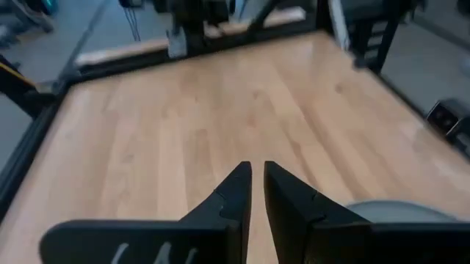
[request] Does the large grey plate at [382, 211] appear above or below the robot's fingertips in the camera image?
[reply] Below
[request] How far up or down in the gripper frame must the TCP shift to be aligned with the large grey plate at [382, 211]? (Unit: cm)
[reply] Down: 14.9 cm
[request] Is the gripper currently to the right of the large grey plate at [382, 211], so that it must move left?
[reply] No
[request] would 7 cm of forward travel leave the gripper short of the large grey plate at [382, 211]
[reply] Yes
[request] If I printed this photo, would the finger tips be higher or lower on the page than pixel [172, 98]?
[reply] Lower
